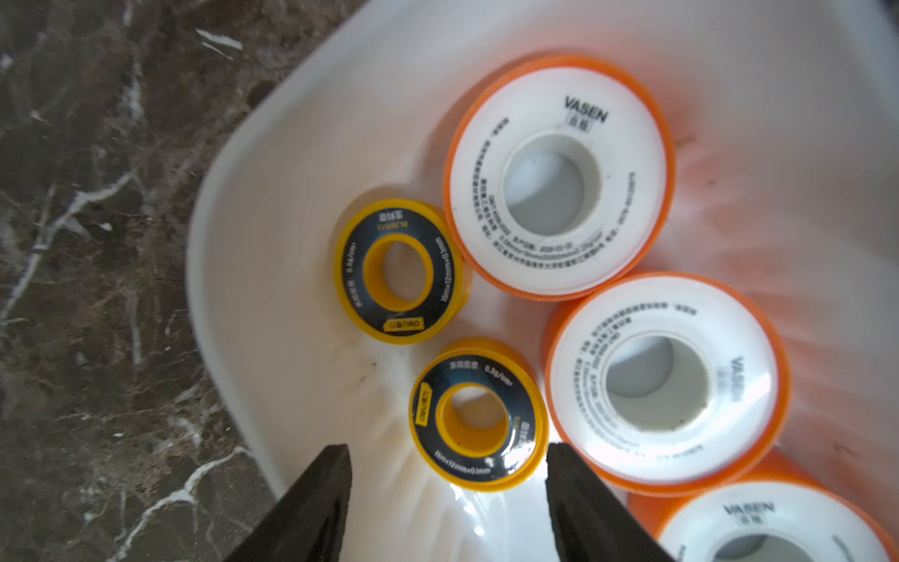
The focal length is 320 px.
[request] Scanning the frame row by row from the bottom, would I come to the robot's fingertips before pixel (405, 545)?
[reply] nope
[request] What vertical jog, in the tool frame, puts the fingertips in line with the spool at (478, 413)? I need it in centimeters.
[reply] 2.6 cm down
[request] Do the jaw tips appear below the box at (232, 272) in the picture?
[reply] yep
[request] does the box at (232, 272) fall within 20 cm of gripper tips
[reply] yep
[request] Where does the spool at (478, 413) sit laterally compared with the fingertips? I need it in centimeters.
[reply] 1.5 cm to the right
